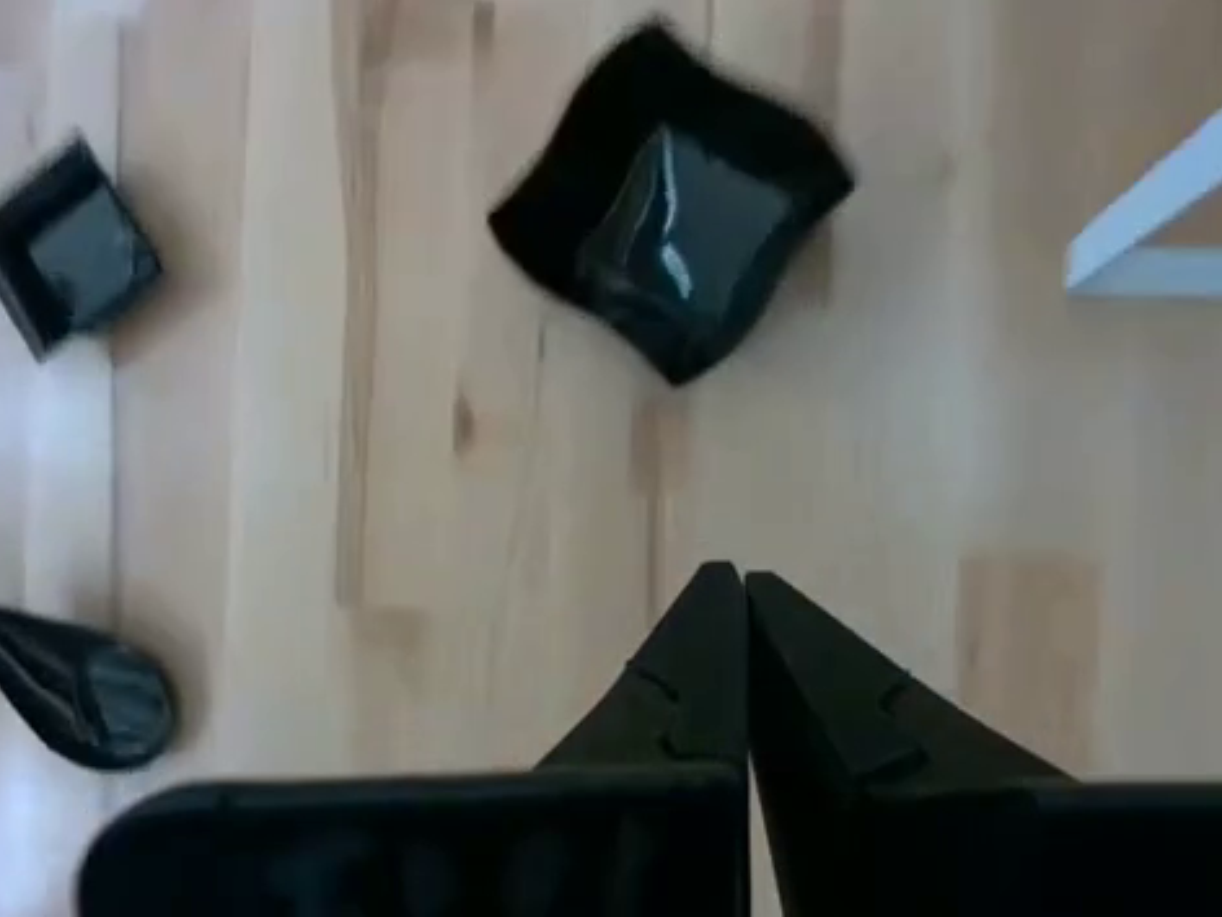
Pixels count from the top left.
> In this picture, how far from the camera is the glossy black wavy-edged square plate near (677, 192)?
approximately 28.7 cm
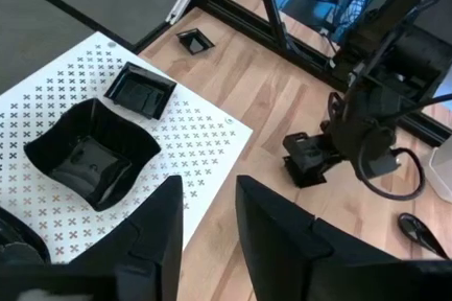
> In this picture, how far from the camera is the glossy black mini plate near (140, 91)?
approximately 37.5 cm
